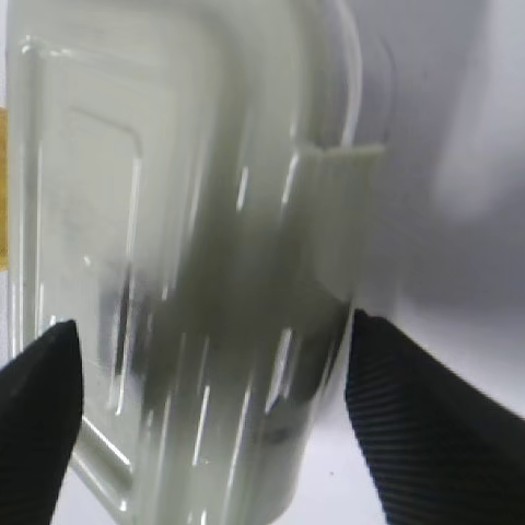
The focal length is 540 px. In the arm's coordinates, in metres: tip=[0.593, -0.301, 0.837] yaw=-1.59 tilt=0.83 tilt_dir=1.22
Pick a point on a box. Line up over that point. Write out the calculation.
Box: pixel (164, 241)
Spot straight below the gripper: (215, 355)
Error right in the picture ≈ 0.000 m
Error up in the picture ≈ 0.028 m
Picture right, in the arm's axes = (cos(yaw), sin(yaw)) = (cos(-1.59), sin(-1.59)) = (-0.019, -1.000)
Picture up, in the arm's axes = (-sin(yaw), cos(yaw)) = (1.000, -0.019)
Move = error right × picture right + error up × picture up = 0.000 × (-0.019, -1.000) + 0.028 × (1.000, -0.019) = (0.028, -0.001) m
New position = tip + move = (0.593, -0.301) + (0.028, -0.001) = (0.621, -0.302) m
Length of the move = √(0.028² + (-0.001)²) = 0.028 m
Lined up before moving (within 0.02 m)? 0.028 ≥ 0.02, so no
